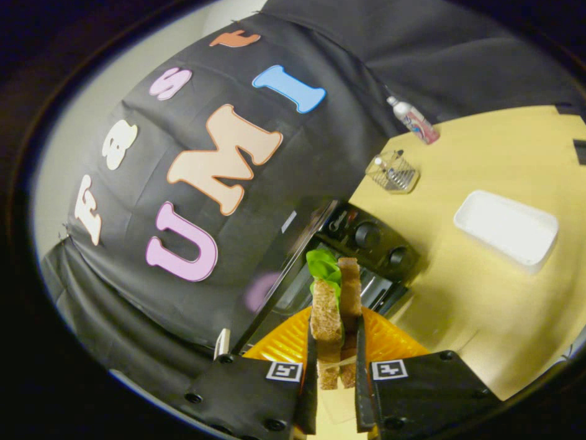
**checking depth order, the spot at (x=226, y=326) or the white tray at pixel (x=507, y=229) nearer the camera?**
white tray at pixel (x=507, y=229)

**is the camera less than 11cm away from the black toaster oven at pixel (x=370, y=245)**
nope

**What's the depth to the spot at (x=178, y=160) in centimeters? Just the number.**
63.1

